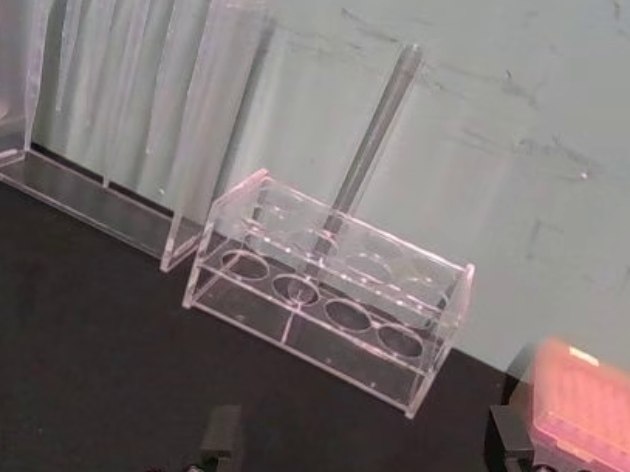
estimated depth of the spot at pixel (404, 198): 407 mm
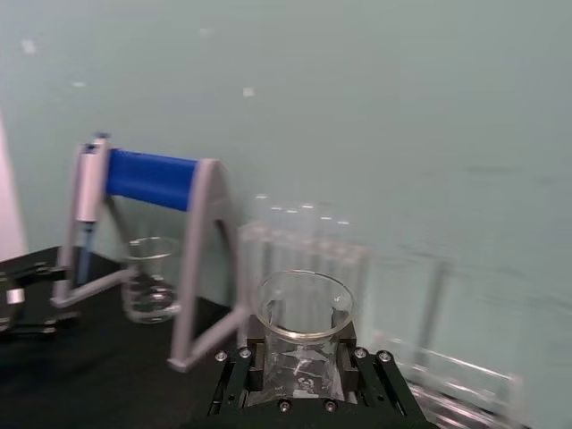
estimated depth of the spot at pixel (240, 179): 535 mm
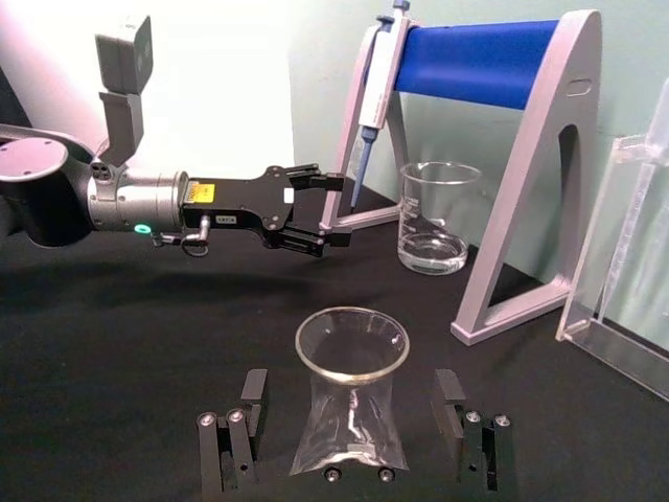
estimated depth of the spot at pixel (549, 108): 307 mm
